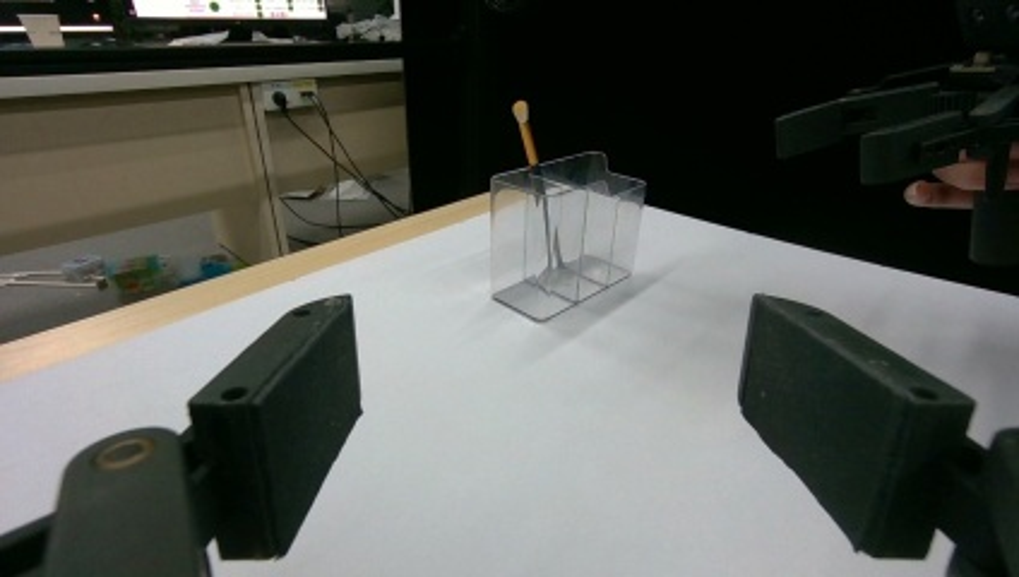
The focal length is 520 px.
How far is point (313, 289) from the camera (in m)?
0.44
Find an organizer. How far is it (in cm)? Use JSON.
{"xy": [565, 234], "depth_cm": 37.8}
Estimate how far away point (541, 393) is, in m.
0.33
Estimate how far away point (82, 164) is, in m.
1.23
